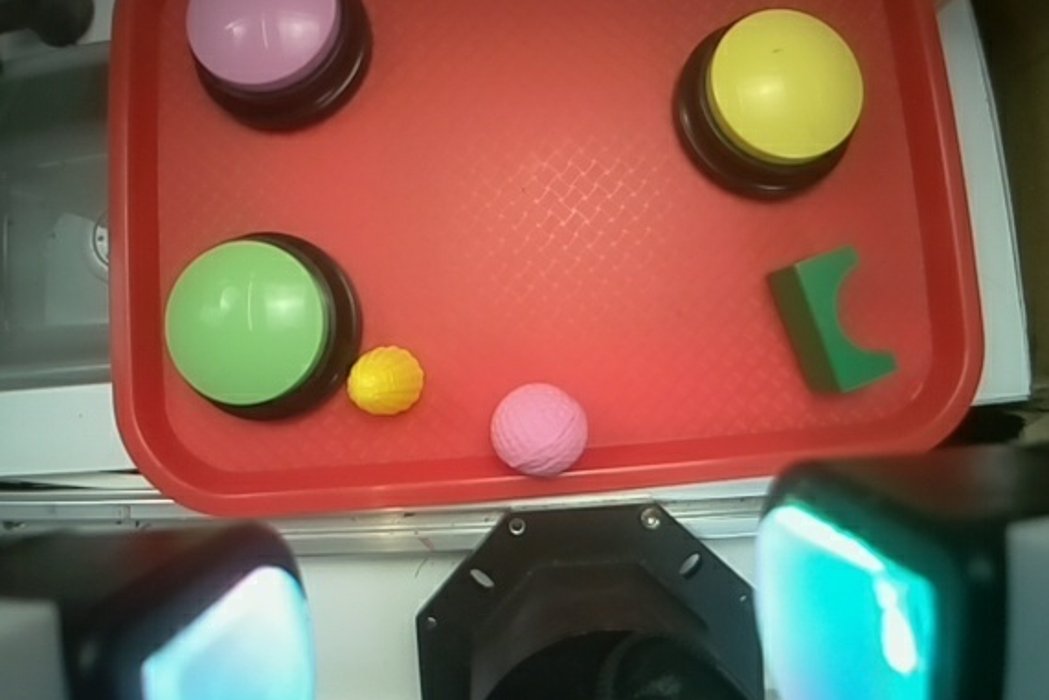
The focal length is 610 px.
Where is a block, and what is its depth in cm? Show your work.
Pixel: (827, 318)
Endpoints: (809, 260), (855, 389)
Span in the image = sqrt((855 - 809)**2 + (389 - 260)**2) = 137 px
Real span ~ 6.2 cm
Distance from the camera = focal length * real span / span in the image = 610 * 6.2 / 137 = 27.6 cm
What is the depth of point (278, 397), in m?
0.26
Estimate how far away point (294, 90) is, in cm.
27.7
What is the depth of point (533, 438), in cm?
25.4
